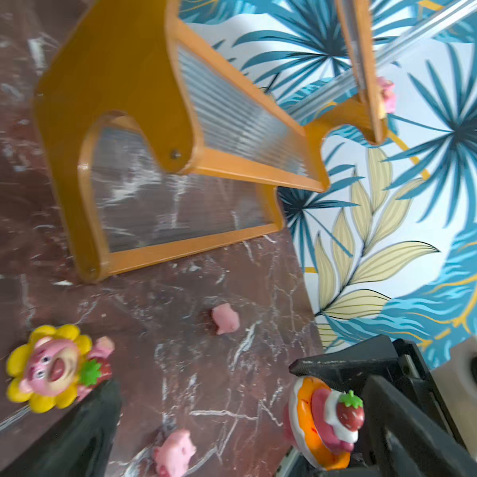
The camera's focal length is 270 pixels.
the pink toy at pixel column 174, row 454 vertical misalignment, end effector frame: down 20.1 cm
the pink toy at pixel column 174, row 454 ahead of fingertips along the tool axis: 7.8 cm
the pink toy at pixel column 174, row 454 lateral side vs the fingertips: left
